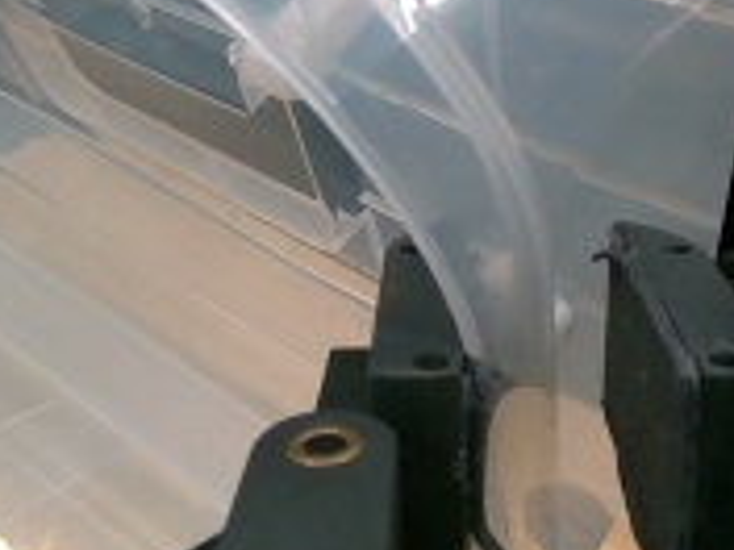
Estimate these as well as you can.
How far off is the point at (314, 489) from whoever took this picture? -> ~66 mm.
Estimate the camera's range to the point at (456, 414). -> ~78 mm.
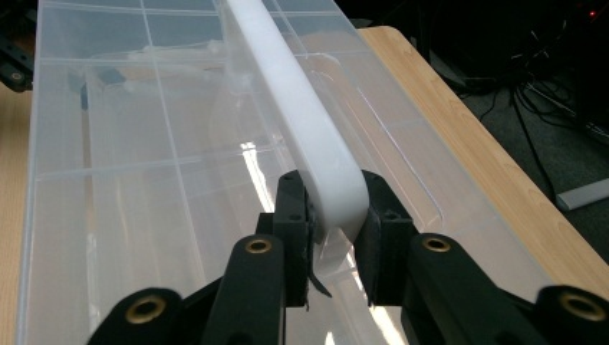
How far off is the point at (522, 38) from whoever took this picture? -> ~1267 mm.
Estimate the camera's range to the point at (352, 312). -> ~276 mm.
